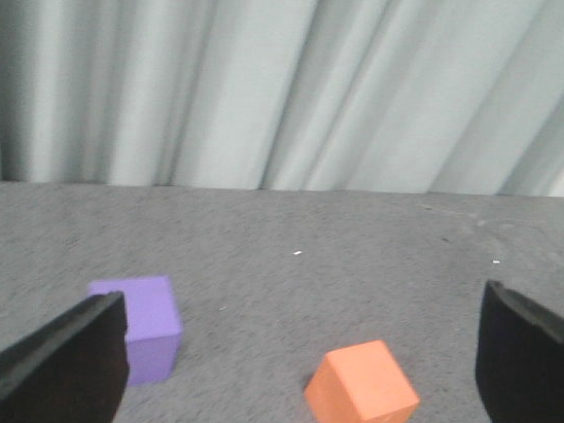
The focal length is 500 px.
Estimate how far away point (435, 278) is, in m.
0.654
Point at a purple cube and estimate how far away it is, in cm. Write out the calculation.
Position in the image: (152, 338)
Endpoints: (127, 278), (154, 381)
Span in the image = √((154 - 127)² + (381 - 278)²) = 106 px
True span ≈ 8.6 cm
Depth = focal length · true span / span in the image = 500 · 8.6 / 106 = 40.6 cm
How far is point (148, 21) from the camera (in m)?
0.510
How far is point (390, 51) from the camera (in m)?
0.630
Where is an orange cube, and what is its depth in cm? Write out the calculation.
Position in the image: (360, 396)
Endpoints: (317, 418), (403, 374)
Span in the image = √((403 - 317)² + (418 - 374)²) = 97 px
True span ≈ 8.2 cm
Depth = focal length · true span / span in the image = 500 · 8.2 / 97 = 42.3 cm
